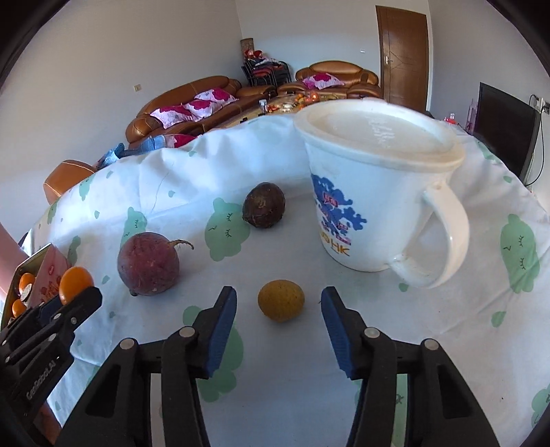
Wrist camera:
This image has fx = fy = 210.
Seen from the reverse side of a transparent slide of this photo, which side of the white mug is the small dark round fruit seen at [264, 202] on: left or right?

right

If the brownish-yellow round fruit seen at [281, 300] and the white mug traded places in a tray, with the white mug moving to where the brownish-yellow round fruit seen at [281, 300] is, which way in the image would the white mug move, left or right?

left

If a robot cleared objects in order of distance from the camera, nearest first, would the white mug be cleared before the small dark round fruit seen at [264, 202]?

yes

